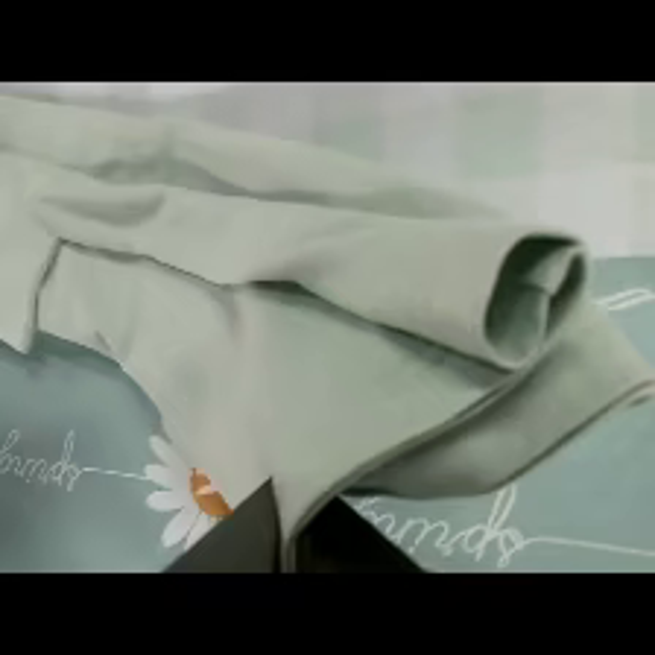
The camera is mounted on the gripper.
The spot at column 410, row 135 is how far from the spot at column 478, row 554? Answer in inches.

Roughly 8.5 inches in a straight line.

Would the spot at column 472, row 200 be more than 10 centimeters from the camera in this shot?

yes

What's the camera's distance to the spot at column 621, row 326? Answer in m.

The spot at column 621, row 326 sits about 0.294 meters away.

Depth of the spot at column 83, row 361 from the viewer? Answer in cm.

Depth: 48.4 centimeters.

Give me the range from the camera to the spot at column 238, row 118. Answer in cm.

It's about 39.1 centimeters away.

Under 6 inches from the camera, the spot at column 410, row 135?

no

